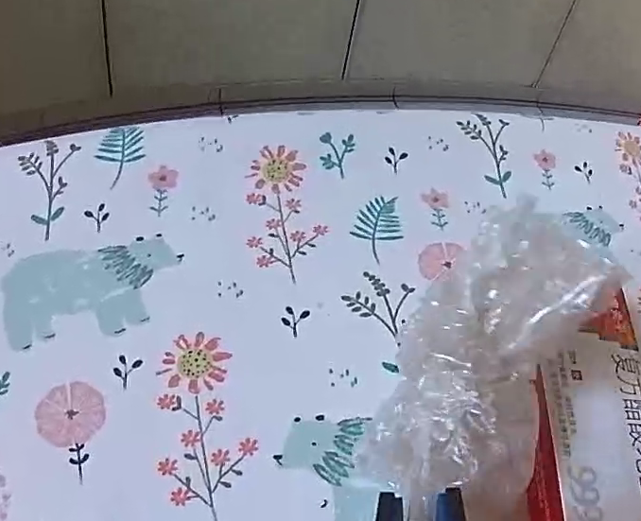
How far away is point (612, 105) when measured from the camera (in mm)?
1168

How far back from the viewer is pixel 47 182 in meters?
0.204

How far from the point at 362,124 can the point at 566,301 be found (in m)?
0.129

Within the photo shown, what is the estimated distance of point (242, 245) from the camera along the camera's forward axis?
20.4cm

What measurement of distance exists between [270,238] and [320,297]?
3.0cm

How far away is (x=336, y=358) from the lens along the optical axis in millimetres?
180

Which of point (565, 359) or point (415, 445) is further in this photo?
point (565, 359)

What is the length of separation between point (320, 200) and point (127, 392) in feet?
0.328

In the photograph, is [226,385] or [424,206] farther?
[424,206]

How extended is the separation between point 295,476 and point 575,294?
3.56 inches

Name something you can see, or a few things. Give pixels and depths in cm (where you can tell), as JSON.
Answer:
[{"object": "floral tablecloth", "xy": [48, 383], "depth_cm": 16.4}, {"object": "crumpled clear plastic wrap", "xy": [483, 344]}]

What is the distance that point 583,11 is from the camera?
37.42 inches

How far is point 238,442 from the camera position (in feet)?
0.523

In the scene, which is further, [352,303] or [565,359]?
[352,303]

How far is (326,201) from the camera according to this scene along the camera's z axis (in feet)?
0.722

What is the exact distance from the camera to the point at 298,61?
966mm

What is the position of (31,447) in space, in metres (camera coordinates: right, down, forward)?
(-0.087, 0.050, 0.151)

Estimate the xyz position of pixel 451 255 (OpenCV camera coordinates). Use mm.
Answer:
(48, -2, 212)
